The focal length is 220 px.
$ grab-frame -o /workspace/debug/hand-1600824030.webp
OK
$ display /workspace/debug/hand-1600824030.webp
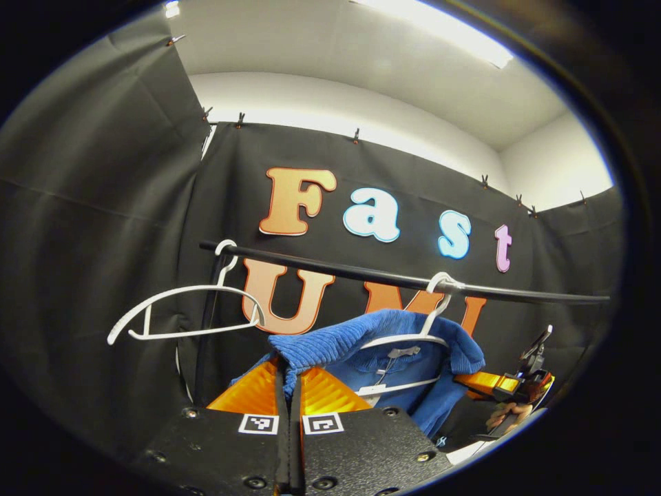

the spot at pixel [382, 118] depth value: 109 cm.
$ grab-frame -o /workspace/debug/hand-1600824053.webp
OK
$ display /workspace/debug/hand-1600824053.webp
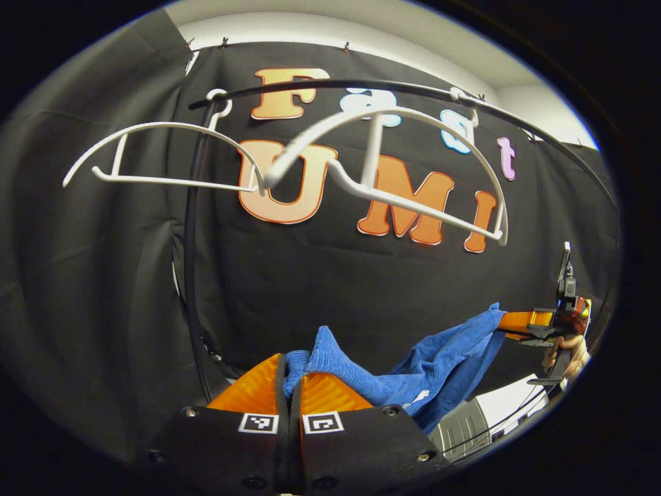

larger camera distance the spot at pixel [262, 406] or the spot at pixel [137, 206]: The spot at pixel [137, 206].
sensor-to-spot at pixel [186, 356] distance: 77 cm.
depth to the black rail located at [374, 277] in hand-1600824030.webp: 28 cm.
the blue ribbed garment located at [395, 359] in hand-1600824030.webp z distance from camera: 23 cm.
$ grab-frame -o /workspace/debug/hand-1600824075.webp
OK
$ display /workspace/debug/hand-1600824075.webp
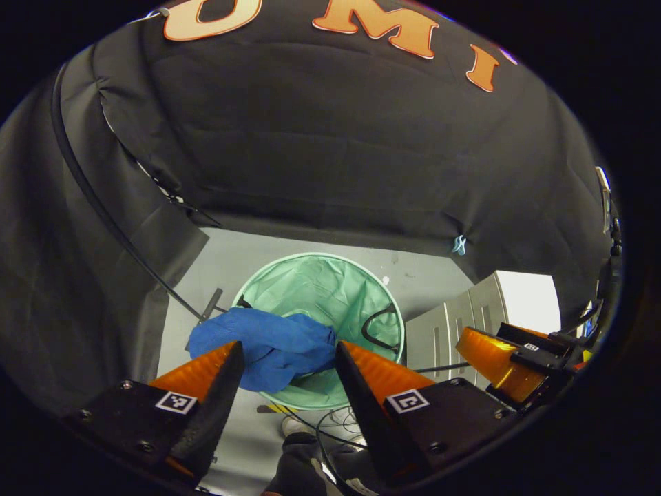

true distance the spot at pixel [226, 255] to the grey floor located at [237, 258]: 6 cm.
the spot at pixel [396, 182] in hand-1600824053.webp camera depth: 70 cm.
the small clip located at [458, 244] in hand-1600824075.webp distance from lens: 104 cm.
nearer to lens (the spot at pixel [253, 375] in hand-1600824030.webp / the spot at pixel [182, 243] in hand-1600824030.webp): The spot at pixel [253, 375] in hand-1600824030.webp.
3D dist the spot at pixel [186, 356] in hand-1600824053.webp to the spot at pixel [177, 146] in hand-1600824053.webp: 106 cm.
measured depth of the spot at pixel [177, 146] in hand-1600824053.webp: 58 cm.
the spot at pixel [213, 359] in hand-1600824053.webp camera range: 91 cm.
